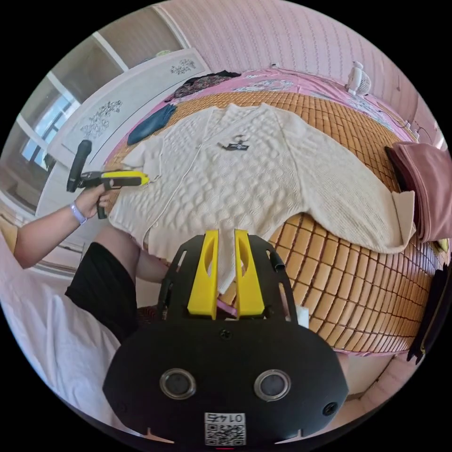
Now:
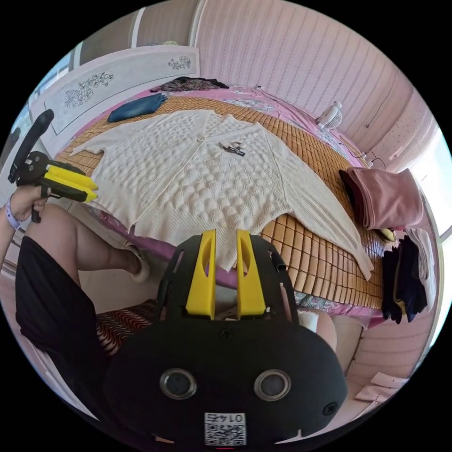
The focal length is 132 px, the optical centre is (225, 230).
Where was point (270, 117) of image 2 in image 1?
[287, 94]
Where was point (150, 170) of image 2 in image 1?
[157, 191]
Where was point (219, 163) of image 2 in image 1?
[217, 167]
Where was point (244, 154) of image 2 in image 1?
[247, 147]
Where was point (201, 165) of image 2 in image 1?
[201, 174]
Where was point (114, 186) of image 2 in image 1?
[132, 211]
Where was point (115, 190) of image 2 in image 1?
[133, 215]
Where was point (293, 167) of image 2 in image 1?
[315, 147]
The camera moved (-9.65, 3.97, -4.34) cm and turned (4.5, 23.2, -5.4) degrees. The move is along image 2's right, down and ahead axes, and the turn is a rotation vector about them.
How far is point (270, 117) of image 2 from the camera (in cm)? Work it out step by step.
In image 1: (287, 94)
Lens distortion: too large to triangulate
Depth ≈ 54.8 cm
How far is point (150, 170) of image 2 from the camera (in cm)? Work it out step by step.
In image 1: (157, 191)
Lens distortion: too large to triangulate
Depth ≈ 25.9 cm
